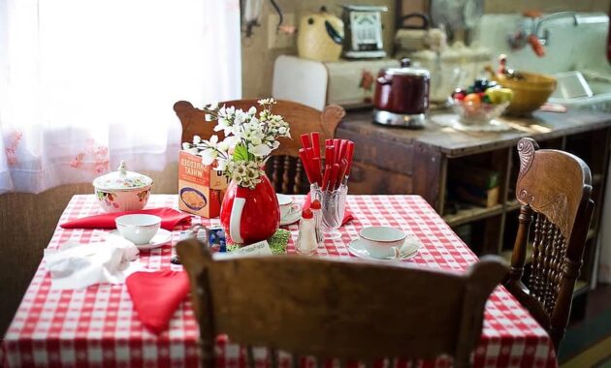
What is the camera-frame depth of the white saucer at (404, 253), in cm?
159.7
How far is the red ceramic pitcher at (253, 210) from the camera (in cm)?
159.8
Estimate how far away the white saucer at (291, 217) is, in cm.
179.9
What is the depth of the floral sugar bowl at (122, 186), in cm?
178.6
